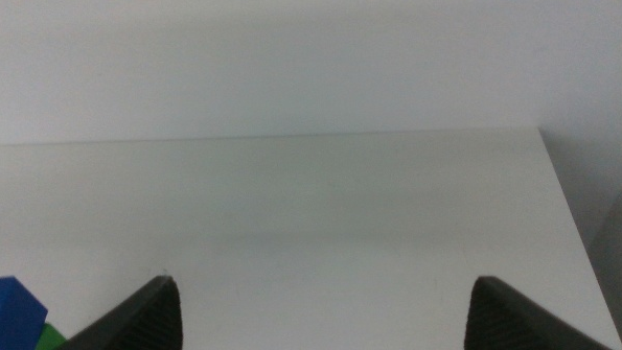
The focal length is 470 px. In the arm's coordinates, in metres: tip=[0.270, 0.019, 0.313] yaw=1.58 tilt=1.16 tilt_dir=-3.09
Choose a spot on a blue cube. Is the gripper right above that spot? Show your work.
Blue cube: at (2, 319)
Going straight down, the gripper lands: below the picture
Offset right in the picture ≈ -0.229 m
Offset up in the picture ≈ 0.108 m
Picture right, in the arm's axes = (cos(yaw), sin(yaw)) = (cos(1.58), sin(1.58)) = (-0.009, 1.000)
Picture up, in the arm's axes = (-sin(yaw), cos(yaw)) = (-1.000, -0.009)
Move = offset right × picture right + offset up × picture up = -0.229 × (-0.009, 1.000) + 0.108 × (-1.000, -0.009) = (-0.106, -0.230) m
New position = tip + move = (0.270, 0.019) + (-0.106, -0.230) = (0.164, -0.211) m
Length of the move = √((-0.106)² + (-0.230)²) = 0.253 m
Lined up (within 0.02 m)? 0.253 ≥ 0.02, so no
